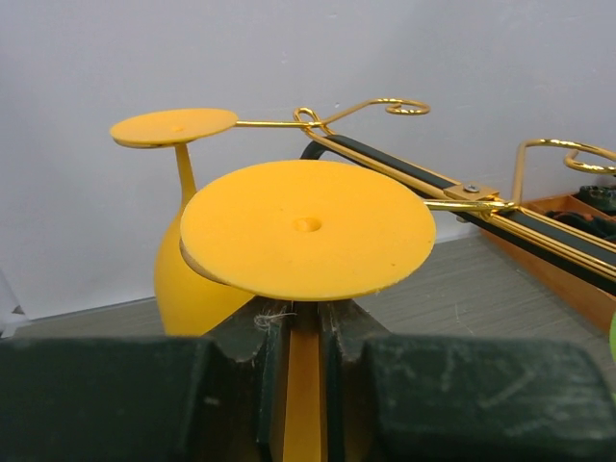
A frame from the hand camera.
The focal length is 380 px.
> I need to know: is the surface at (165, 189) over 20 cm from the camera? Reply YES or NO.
YES.
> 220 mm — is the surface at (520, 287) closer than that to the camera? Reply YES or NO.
NO.
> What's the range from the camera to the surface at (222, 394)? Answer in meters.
Around 0.049 m.
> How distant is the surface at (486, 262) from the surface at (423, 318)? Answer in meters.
Around 0.175 m.
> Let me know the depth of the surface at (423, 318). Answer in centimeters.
Around 48.2 cm.
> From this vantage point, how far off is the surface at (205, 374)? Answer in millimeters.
Around 39 mm.
